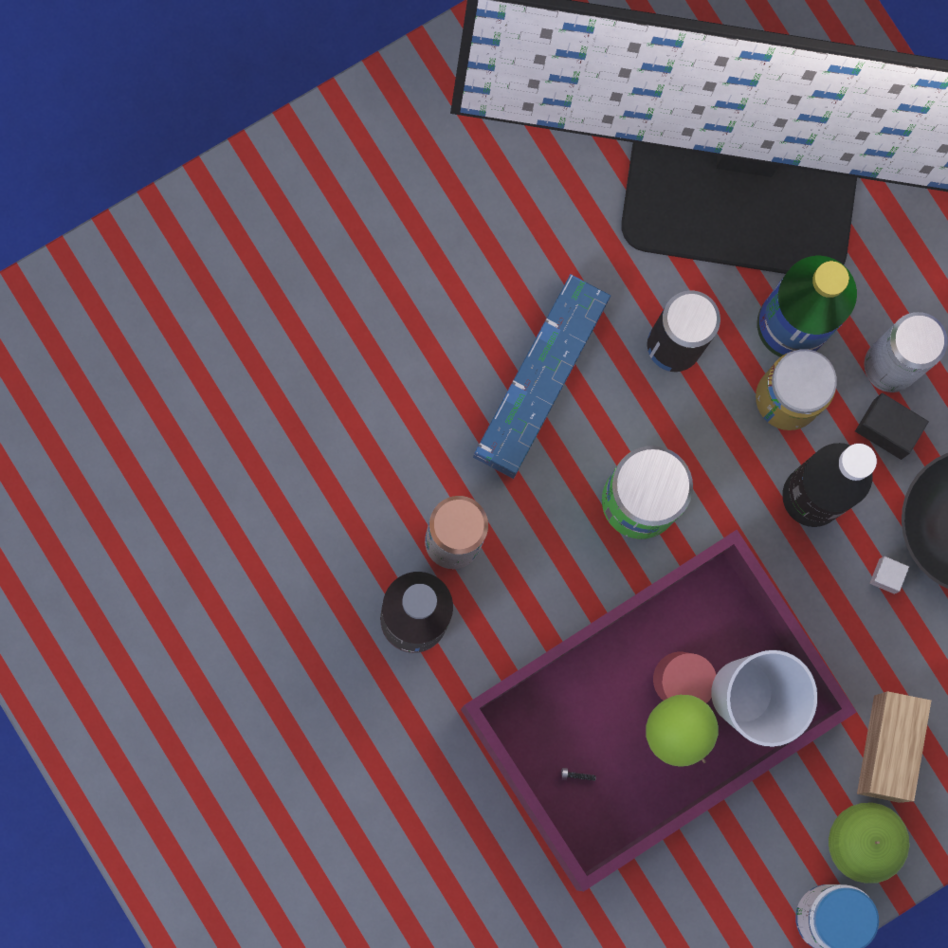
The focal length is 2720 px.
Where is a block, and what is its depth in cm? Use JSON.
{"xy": [894, 747], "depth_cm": 250.7}
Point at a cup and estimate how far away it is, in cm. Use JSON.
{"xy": [766, 697], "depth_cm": 252.4}
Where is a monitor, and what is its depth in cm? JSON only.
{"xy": [713, 120], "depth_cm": 244.1}
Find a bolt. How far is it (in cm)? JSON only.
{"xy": [575, 775], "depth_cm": 254.2}
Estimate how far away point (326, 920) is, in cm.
252.3
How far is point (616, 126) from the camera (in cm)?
250.4
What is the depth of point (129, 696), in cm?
254.3
